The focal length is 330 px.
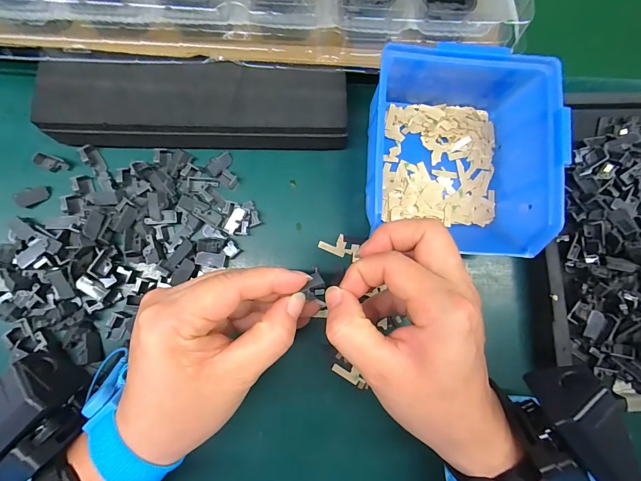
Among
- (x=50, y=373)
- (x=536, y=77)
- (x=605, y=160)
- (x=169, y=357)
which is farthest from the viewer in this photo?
(x=605, y=160)

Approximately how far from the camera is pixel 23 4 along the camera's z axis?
0.213 meters

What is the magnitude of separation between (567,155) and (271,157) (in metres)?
0.206

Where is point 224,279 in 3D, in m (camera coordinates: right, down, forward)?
(-0.047, 0.019, 0.162)

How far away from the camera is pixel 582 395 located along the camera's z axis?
5.98 inches

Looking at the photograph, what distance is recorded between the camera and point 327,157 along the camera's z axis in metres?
0.274

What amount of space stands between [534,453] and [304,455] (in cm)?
15.5

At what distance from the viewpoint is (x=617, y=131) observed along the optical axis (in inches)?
10.49

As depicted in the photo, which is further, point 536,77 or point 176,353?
point 536,77

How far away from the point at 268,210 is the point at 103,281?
12.9 cm

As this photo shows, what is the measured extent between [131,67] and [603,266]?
38.3 centimetres

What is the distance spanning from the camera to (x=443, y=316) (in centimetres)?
15.1

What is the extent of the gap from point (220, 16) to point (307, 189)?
5.14 inches

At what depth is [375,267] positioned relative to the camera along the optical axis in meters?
0.174

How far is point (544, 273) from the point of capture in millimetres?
255

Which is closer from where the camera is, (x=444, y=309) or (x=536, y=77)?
(x=444, y=309)

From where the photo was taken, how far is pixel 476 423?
0.161 metres

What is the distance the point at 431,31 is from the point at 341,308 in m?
0.202

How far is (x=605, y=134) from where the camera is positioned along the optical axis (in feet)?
0.874

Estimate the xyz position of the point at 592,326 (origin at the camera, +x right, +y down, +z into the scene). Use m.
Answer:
(0.206, 0.066, 0.250)

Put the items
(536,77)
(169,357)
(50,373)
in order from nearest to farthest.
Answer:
1. (169,357)
2. (50,373)
3. (536,77)

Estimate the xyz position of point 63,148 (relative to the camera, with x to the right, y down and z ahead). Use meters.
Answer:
(-0.200, -0.072, 0.256)

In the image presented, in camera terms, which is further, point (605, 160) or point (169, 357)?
point (605, 160)
